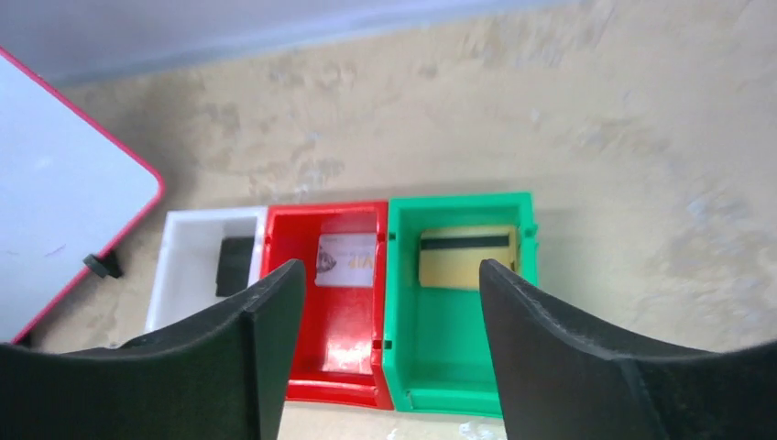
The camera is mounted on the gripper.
Tell me the sideways distance I'd have to cover to line up with the pale card at (346, 259).
Roughly 5.1 cm to the left.
How far in the gripper's pointing direction does the gold card at (465, 257) lie beyond the fingertips?
13.4 cm along the approach axis.
How far away from the viewer does the pale card at (346, 259) sit?
Somewhere near 42.6 cm.
